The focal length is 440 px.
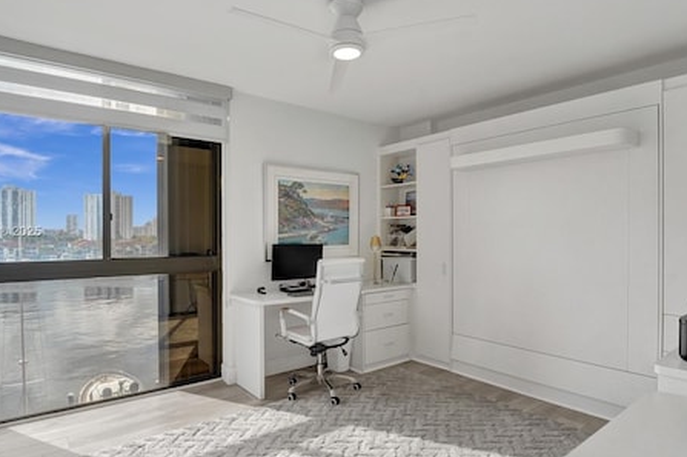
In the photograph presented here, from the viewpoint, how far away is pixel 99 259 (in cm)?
342

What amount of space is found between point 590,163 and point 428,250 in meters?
1.71

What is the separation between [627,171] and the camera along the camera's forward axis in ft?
10.6

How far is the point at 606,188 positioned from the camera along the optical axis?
3.35m

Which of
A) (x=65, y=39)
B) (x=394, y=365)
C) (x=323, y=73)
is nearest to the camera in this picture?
(x=65, y=39)

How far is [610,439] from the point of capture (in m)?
1.15

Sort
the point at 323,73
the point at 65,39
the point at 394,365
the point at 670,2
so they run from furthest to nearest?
the point at 394,365
the point at 323,73
the point at 65,39
the point at 670,2

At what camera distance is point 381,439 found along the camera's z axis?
2.91 m

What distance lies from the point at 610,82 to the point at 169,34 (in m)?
3.38

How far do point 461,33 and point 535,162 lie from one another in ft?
4.66

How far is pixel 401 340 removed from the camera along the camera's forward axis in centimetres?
463

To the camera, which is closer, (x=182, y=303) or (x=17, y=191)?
(x=17, y=191)

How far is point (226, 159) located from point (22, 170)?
5.01ft

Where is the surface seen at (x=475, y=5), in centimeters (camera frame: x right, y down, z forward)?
(74, -125, 251)

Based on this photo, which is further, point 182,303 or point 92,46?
point 182,303

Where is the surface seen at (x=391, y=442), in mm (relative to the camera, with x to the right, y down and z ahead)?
(307, 1390, 2867)

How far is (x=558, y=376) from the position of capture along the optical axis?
356cm

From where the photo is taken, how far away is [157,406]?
3420 mm

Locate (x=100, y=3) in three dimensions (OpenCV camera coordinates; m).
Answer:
(-1.36, -1.25, 2.47)

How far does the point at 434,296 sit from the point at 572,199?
63.4 inches

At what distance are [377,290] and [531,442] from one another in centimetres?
193

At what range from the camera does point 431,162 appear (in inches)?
179

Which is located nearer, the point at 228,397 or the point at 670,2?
the point at 670,2
